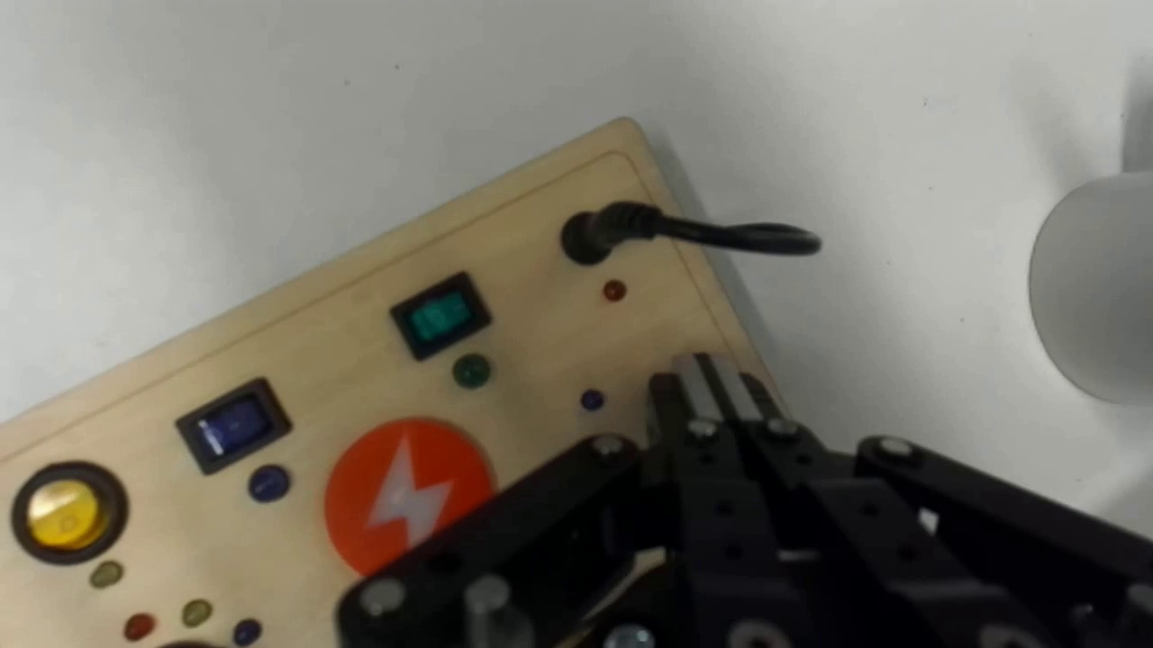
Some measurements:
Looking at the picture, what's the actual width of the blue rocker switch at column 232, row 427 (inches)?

0.6 in

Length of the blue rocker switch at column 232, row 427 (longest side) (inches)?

0.9 in

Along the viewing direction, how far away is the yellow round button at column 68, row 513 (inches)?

5.7 in

